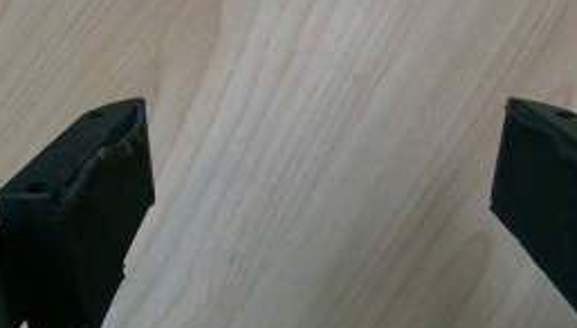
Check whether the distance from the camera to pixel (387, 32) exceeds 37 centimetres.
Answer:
No
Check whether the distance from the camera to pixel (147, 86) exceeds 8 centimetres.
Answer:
Yes
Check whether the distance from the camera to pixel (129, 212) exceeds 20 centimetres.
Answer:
No
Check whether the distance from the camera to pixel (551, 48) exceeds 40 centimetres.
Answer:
No
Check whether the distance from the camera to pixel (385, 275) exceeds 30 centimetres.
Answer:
No
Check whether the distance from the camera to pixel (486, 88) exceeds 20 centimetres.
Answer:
No
